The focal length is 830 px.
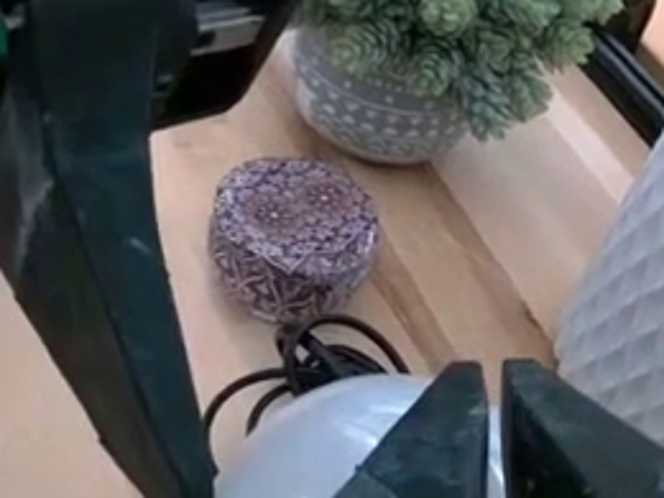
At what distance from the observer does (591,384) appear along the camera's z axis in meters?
0.295

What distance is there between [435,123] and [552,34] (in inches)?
2.36

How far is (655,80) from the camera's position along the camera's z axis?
46.0cm

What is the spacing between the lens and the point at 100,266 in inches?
5.09

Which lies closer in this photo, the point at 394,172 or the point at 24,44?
the point at 24,44

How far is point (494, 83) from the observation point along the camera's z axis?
32.9 centimetres

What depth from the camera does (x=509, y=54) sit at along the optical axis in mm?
333

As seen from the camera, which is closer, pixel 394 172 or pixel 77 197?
pixel 77 197

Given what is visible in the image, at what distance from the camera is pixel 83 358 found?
13.7cm

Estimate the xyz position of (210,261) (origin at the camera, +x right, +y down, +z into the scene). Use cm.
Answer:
(-4.4, 0.5, 32.3)

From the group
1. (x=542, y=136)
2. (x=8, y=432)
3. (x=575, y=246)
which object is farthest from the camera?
(x=542, y=136)

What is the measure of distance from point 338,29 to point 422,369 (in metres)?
0.131

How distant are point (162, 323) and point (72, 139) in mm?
30

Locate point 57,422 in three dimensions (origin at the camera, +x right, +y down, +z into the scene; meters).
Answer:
(-0.083, 0.053, 0.266)

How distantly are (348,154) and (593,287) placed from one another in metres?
0.136

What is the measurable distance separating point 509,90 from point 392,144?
0.185ft

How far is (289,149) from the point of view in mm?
380

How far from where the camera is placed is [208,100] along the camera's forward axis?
18.7cm

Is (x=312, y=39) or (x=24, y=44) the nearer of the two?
(x=24, y=44)

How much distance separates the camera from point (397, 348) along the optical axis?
31.3cm

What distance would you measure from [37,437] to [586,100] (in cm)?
33.6

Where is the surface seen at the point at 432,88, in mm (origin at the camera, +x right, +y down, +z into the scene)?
(39, -60, 317)

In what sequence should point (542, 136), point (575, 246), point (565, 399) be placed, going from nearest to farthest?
point (565, 399) → point (575, 246) → point (542, 136)
